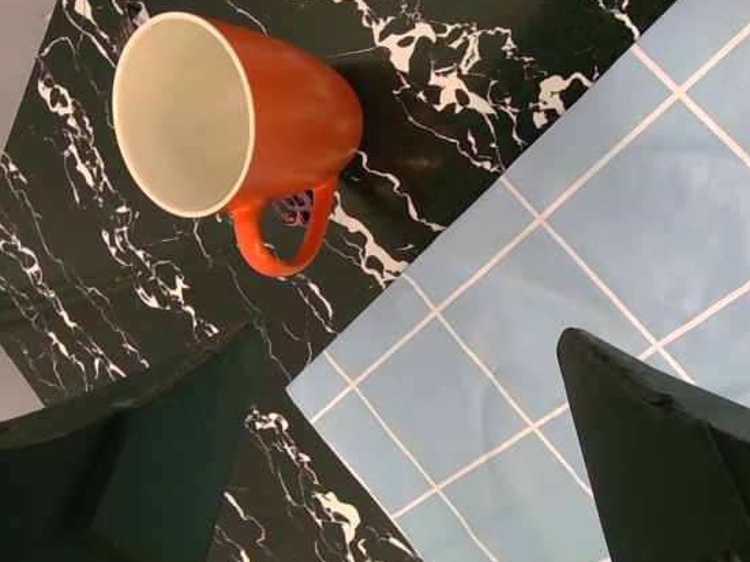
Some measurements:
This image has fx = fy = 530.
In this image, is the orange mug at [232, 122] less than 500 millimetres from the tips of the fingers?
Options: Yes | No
Yes
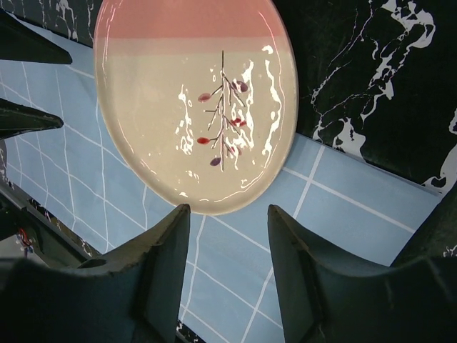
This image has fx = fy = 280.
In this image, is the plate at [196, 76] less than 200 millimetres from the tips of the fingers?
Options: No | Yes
Yes
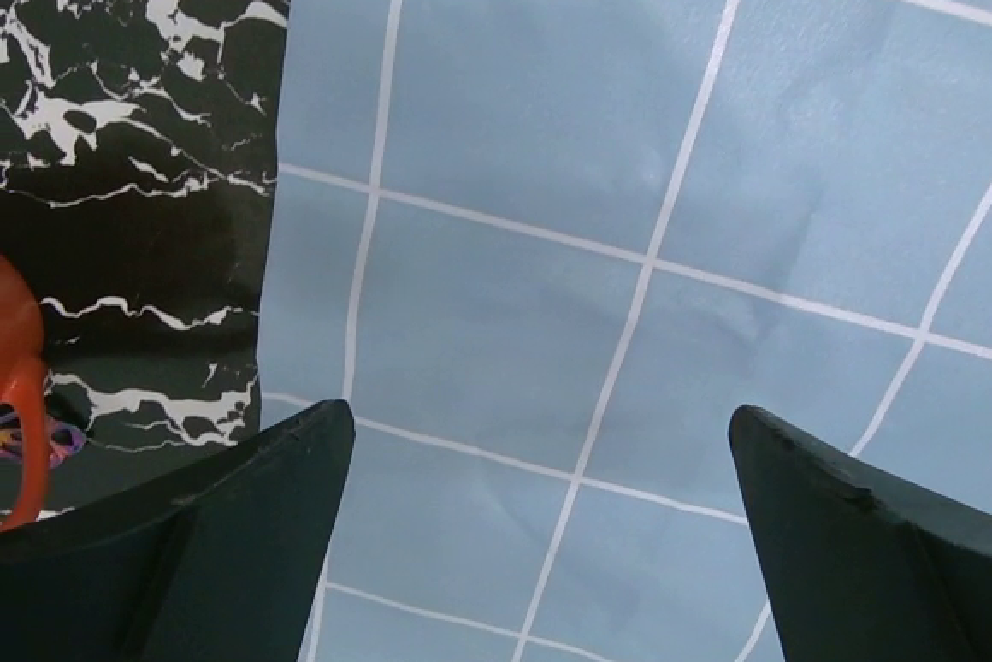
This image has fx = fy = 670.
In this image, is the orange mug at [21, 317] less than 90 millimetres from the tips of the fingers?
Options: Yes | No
No
